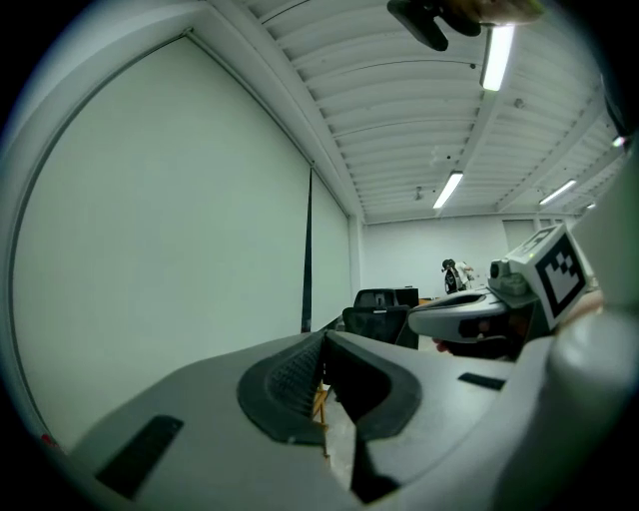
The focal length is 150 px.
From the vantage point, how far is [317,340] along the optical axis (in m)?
0.096

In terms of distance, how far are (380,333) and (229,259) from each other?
1.236 meters

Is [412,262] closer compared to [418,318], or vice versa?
[418,318]

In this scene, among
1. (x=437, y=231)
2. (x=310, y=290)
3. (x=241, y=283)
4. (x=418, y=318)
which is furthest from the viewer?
(x=437, y=231)

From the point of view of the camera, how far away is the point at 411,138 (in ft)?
5.042

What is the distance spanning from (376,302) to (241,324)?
2.966ft

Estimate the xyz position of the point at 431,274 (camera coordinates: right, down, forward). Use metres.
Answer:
(2.765, 0.468, 3.285)

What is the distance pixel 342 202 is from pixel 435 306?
2.936 m

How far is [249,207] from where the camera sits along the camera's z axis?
34.59 inches

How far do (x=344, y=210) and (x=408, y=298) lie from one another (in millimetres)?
2219

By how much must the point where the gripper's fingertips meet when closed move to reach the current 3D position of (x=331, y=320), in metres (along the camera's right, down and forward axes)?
(0.128, 0.841, 1.869)

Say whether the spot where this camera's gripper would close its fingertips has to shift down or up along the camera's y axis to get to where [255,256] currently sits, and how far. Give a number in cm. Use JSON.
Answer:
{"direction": "up", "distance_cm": 5.0}

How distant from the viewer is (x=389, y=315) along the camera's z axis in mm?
1056

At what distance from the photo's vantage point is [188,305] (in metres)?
0.504

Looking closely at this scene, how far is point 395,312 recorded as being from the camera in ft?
3.410

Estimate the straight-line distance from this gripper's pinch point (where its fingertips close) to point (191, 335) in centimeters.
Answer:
75.3

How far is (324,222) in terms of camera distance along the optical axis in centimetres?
203.6

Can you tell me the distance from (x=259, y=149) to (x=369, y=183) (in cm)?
230.8

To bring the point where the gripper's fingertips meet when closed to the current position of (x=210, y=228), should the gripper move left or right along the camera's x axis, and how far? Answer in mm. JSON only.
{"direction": "left", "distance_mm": 559}

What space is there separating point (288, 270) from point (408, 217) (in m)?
3.805

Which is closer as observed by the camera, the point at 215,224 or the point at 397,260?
the point at 215,224

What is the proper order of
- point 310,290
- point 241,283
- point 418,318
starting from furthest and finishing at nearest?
point 310,290, point 241,283, point 418,318

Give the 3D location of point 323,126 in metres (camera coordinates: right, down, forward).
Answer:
(0.021, -1.545, 1.448)

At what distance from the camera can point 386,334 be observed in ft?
3.674

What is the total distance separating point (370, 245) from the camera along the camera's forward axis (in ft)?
13.010

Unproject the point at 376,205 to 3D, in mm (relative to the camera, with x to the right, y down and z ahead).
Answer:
(1365, -1285, 3514)

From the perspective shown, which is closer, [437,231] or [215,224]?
[215,224]
